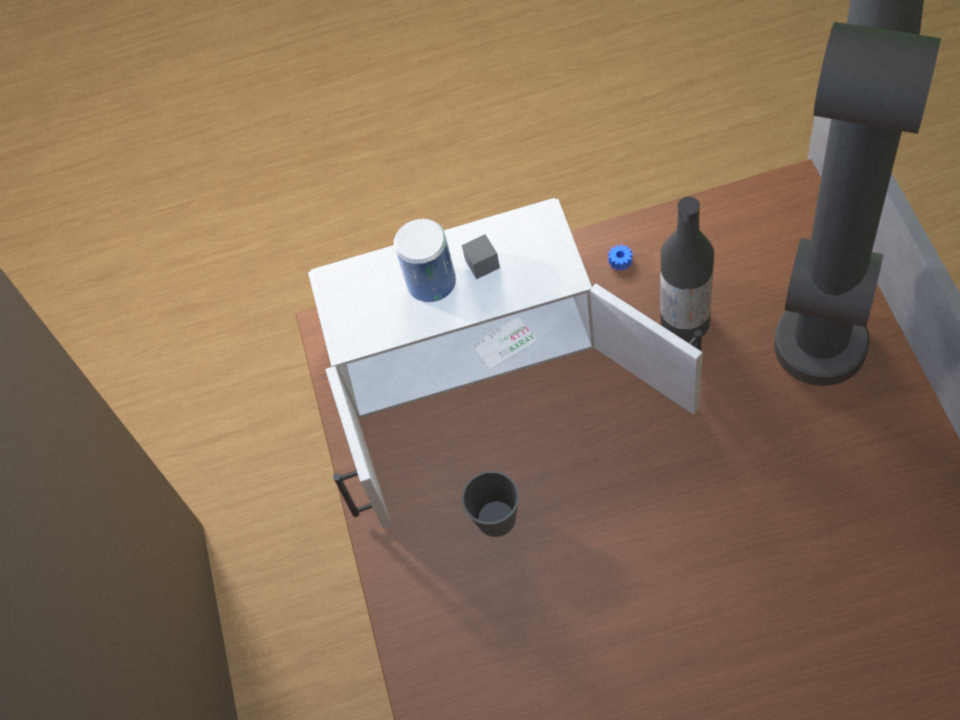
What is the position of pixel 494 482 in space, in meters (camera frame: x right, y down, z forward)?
(0.021, 0.174, 1.865)

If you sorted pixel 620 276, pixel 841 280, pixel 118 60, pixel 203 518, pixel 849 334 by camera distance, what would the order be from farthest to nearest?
1. pixel 118 60
2. pixel 203 518
3. pixel 620 276
4. pixel 849 334
5. pixel 841 280

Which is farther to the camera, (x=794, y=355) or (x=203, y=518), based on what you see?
(x=203, y=518)

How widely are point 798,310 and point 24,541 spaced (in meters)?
1.062

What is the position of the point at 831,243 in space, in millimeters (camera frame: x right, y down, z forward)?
(446, -148, 1663)

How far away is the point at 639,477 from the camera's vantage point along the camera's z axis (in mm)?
1901

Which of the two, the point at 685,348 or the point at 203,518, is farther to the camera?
the point at 203,518

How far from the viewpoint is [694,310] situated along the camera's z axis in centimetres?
192.3

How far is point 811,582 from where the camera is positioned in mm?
1794

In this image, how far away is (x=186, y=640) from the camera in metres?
2.254

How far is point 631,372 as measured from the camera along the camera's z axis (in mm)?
1983

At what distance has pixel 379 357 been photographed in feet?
6.705

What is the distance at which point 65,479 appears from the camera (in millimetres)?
1852

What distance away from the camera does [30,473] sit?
1712mm

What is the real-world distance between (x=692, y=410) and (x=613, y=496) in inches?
6.92

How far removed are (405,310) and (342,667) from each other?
89.8 centimetres

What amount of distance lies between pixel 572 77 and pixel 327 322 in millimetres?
1456
